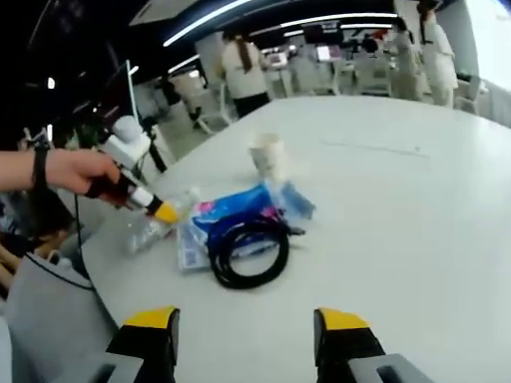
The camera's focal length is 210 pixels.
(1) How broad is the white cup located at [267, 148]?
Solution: Something like 2.4 in.
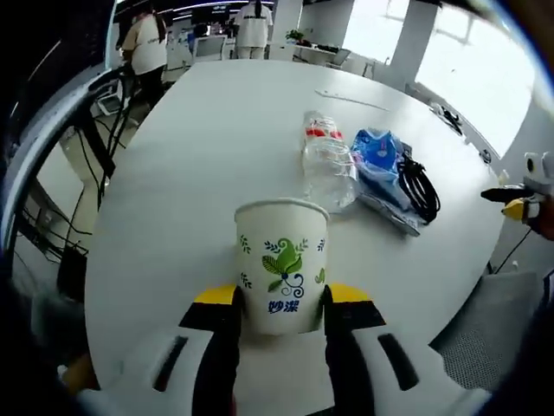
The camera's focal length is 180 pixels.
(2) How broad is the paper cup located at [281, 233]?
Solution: Something like 2.0 in.
